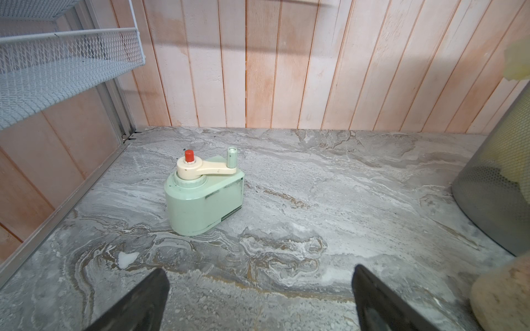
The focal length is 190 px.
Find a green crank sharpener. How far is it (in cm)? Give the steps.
Pixel: (203, 187)
Edge pixels: (165, 194), (243, 189)
Size in pixels = √((243 - 165)² + (194 - 189)²) = 78 px
True size ≈ 8.6 cm
Depth = focal length · true size / size in pixels = 190 · 8.6 / 78 = 20.9 cm
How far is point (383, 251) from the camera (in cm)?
22.4
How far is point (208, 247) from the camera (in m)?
0.215
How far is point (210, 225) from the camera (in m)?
0.216
